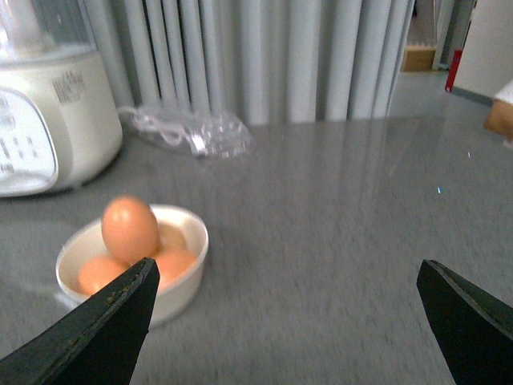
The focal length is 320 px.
Among the egg at pixel (x=129, y=220) and the bowl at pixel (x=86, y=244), the end effector's fingertips are closer to the egg.
